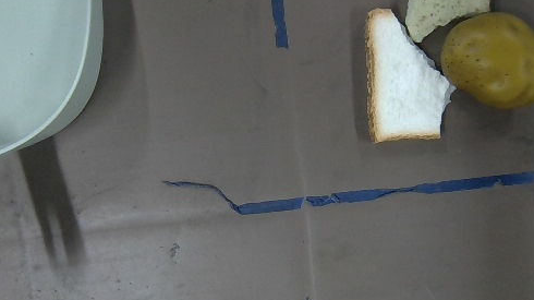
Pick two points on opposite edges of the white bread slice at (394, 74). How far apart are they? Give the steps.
Physical span ≈ 6.1 cm
Edge pixels: (368, 76), (441, 73)
Apparent span = √((441 - 368)² + (76 - 73)²) = 73 px
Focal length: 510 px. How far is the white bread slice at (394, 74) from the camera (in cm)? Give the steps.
Depth = focal length · physical span / apparent span = 510 · 6.1 / 73 = 42.6 cm
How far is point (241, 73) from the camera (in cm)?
43.8
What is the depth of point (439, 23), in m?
0.42
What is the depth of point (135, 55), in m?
0.44
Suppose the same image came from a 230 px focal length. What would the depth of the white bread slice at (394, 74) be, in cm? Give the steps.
Depth = focal length · physical span / apparent span = 230 · 6.1 / 73 = 19.2 cm
